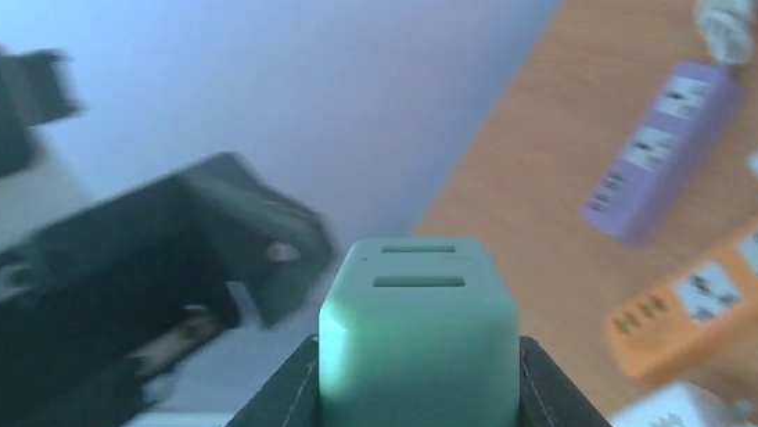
I need to know whether the purple strip is narrow enough for fingers that open to 2 centimetres. Is it? (Y/N)
N
Without touching the camera, which way should the purple strip be moved sideways so that it's centred horizontally in the frame?
Left
